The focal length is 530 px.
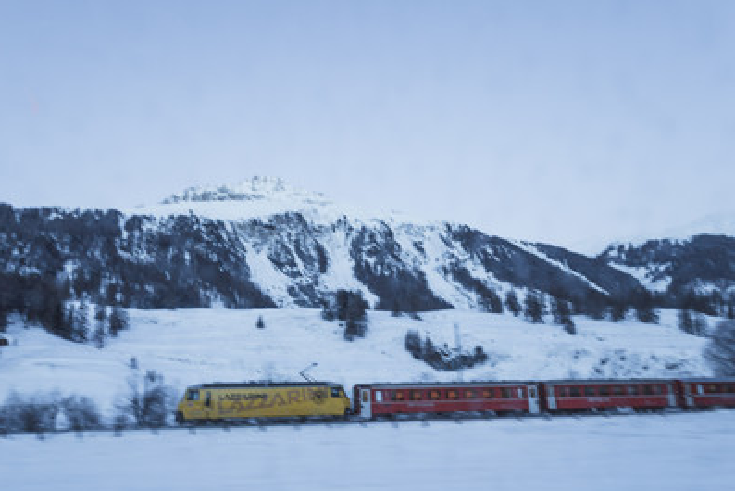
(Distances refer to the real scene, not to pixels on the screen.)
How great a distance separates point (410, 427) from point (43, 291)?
6854 cm

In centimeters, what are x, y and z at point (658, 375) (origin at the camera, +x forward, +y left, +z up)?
(6357, -3471, -1572)

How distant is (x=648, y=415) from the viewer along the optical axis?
30.5 m

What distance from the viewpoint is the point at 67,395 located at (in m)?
43.1

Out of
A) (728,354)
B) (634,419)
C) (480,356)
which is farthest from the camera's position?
(480,356)

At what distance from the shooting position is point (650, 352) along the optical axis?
71.8 m

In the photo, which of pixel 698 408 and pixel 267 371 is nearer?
pixel 698 408

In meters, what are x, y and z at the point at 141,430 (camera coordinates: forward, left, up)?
(25.37, 11.47, -9.40)

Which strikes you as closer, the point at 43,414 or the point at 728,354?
the point at 43,414

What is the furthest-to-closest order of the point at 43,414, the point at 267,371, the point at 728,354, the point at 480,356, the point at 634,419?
the point at 480,356, the point at 267,371, the point at 728,354, the point at 43,414, the point at 634,419

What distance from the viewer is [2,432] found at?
986 inches

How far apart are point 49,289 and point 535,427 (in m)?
75.5

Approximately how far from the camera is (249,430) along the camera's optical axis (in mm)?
25475

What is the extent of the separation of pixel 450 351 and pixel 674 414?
43181 millimetres

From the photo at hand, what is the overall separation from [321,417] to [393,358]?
127 feet

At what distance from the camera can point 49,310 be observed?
69348 millimetres

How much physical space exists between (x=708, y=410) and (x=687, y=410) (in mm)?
1176

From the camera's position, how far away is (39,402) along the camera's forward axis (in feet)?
124

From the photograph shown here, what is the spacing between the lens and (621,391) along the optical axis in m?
33.7

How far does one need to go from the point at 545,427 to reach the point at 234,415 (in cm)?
1738

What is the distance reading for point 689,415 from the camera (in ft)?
97.6

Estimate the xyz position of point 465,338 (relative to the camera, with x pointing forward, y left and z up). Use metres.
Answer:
(79.14, -14.68, -14.16)
